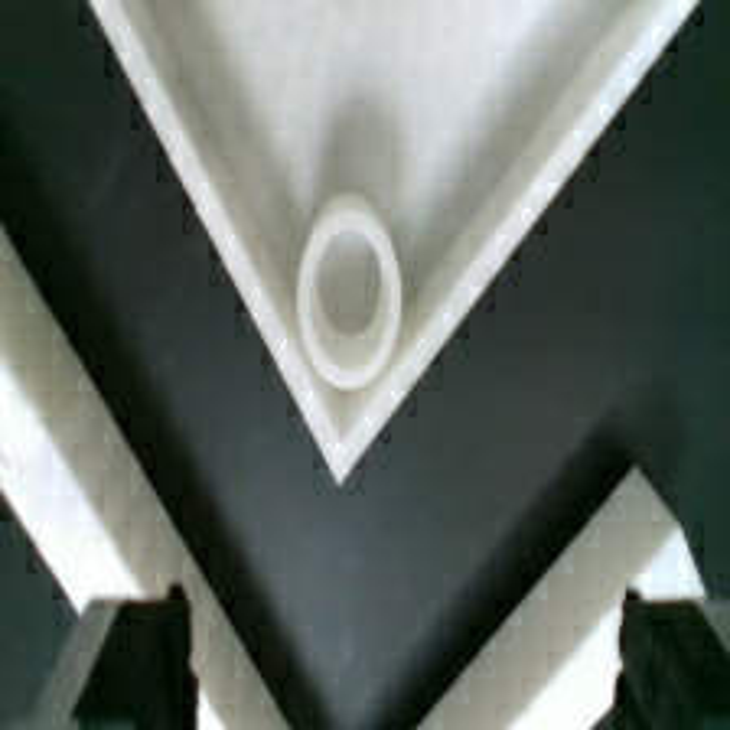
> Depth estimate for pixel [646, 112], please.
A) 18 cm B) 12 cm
A
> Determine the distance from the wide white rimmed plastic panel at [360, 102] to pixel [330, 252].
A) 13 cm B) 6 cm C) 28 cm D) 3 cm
D
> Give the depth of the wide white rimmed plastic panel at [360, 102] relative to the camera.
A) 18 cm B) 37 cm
A
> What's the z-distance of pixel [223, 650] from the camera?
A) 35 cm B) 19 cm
B
